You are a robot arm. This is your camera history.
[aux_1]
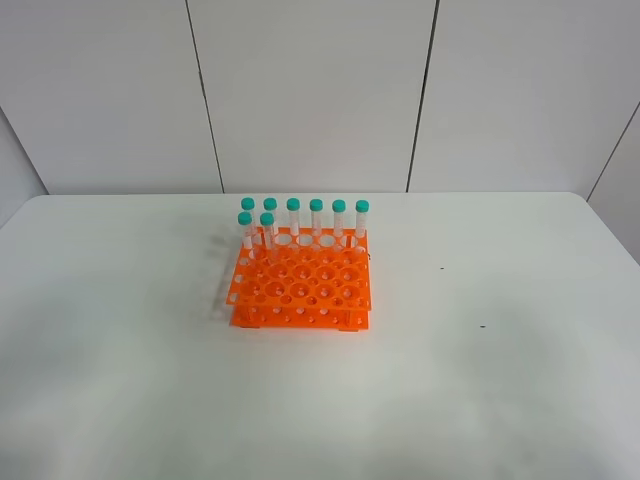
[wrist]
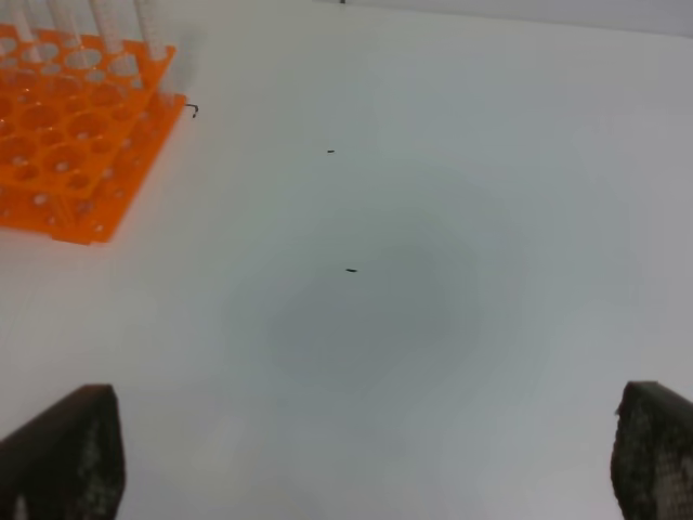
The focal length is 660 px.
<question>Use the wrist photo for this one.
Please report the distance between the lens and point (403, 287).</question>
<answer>18.4 inches.</answer>
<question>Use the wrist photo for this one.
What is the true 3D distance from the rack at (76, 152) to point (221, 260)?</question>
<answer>4.9 inches.</answer>
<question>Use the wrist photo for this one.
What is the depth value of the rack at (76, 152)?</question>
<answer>18.4 inches.</answer>
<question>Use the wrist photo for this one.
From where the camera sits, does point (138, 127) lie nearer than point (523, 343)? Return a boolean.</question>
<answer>False</answer>
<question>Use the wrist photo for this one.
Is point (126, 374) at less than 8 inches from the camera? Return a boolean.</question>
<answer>False</answer>
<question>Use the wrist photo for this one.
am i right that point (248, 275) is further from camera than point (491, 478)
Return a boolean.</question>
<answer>True</answer>
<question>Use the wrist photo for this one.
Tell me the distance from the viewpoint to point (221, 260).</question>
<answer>18.8 inches.</answer>
